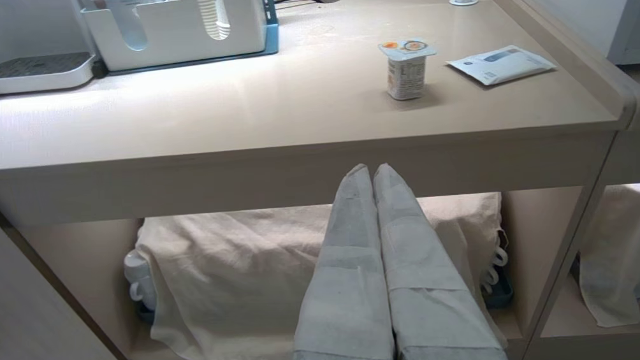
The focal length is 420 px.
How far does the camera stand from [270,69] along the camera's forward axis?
695 millimetres

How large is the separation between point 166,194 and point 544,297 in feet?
2.126

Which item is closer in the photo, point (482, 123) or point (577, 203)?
point (482, 123)

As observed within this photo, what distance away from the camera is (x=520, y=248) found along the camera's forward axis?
76.5 centimetres

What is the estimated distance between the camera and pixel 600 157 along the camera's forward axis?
515 mm

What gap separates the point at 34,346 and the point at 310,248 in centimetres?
55.8

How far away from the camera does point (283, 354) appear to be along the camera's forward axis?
827 millimetres

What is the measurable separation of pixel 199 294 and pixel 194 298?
14 millimetres

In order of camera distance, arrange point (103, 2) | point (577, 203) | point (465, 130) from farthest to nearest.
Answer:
1. point (103, 2)
2. point (577, 203)
3. point (465, 130)

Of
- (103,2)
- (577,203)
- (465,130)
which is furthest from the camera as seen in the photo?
(103,2)

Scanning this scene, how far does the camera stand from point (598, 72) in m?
0.515

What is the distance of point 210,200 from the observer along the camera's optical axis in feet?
1.851

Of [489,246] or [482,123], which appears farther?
[489,246]

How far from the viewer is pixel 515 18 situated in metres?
0.758

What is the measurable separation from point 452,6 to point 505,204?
1.374 ft

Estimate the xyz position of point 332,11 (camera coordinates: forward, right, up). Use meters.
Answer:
(0.906, 0.028, 0.358)

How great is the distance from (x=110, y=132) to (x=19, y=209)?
0.164m

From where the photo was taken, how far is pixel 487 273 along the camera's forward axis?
815 mm

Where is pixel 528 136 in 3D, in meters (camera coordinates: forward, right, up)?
(0.486, 0.248, 0.052)

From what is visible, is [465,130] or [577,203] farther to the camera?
[577,203]

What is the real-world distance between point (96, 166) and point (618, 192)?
0.867 m

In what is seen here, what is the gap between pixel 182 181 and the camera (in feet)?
1.785

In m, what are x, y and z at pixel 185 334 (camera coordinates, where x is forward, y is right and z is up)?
(0.866, -0.282, -0.325)
